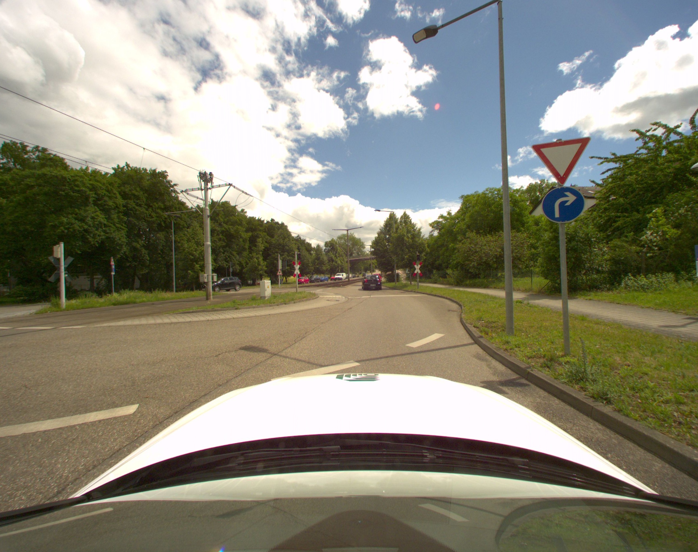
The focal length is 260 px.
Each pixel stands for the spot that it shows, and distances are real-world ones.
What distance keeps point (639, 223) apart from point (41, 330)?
29.5 metres

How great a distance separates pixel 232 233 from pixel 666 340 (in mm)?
46050

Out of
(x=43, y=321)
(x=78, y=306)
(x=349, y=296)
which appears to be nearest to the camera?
(x=43, y=321)

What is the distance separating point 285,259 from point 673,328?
48.1 metres

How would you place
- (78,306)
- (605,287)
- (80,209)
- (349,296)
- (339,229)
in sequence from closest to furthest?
(605,287), (78,306), (349,296), (80,209), (339,229)

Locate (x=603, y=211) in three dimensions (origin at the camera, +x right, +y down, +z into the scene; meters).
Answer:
(19.62, -4.91, 20.57)

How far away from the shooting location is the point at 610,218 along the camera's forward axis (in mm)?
19428

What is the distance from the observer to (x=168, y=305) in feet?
46.3

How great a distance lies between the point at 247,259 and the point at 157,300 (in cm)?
3116

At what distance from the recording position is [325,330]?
279 inches

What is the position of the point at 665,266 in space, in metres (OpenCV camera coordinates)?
(14.09, -0.35, 11.83)

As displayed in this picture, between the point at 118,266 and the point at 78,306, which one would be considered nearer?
the point at 78,306

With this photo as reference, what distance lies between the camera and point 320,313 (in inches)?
403

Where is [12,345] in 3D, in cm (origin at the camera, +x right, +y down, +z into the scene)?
(-756, 155, 578)

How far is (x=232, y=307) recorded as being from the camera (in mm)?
11123

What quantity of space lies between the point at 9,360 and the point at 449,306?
13.0m

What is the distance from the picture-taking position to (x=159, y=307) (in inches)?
512

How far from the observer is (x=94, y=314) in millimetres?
10739

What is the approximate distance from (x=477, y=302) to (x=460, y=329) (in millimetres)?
4756

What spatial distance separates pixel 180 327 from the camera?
7.73 metres

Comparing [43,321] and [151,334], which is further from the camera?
[43,321]

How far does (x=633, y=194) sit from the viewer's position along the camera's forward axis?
634 inches

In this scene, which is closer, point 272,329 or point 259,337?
point 259,337
